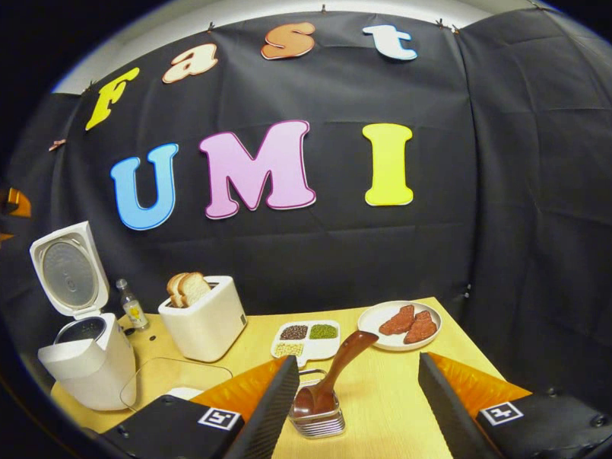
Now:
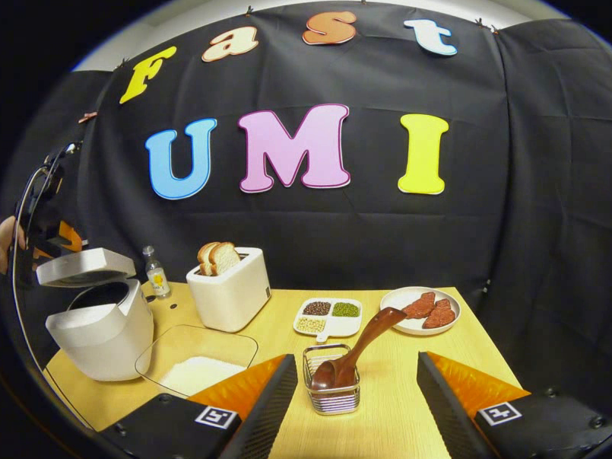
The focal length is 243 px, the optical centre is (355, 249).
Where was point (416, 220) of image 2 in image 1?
[387, 233]
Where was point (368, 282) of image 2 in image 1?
[344, 300]
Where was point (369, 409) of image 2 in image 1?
[356, 428]
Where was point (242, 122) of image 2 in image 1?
[203, 145]
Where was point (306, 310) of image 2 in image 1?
[282, 335]
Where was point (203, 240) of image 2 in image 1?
[172, 271]
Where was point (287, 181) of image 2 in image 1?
[252, 204]
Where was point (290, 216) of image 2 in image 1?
[257, 240]
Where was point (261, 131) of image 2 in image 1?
[223, 154]
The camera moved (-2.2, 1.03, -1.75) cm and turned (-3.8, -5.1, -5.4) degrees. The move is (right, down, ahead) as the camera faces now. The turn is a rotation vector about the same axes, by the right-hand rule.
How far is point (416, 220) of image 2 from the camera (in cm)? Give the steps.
Match in image 1: (387, 233)
Lens distortion: small
Without the rotation = (387, 233) rotated by (3.8, 5.1, 5.4) degrees = (412, 221)
Shift in x = 412 - 416 = -4 px, too small to triangulate
Depth: about 75.9 cm
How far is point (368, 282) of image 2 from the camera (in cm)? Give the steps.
Match in image 1: (344, 300)
Lens distortion: too large to triangulate
Depth: about 81.7 cm
